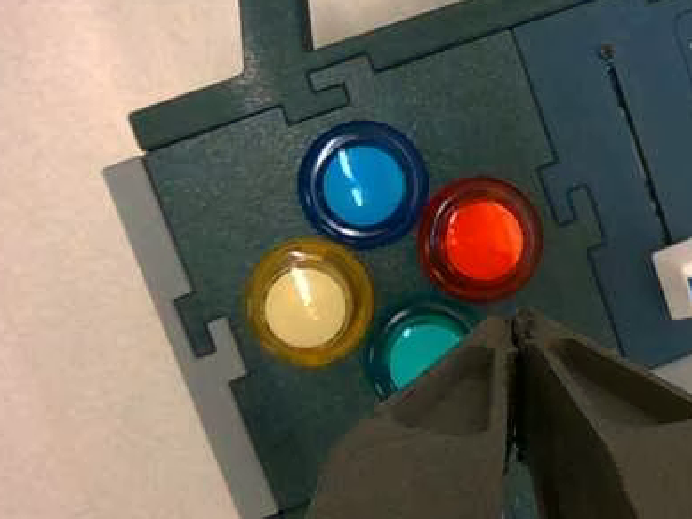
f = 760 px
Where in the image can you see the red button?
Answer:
(482, 237)
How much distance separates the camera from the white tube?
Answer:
I don't see any white tube in this image.
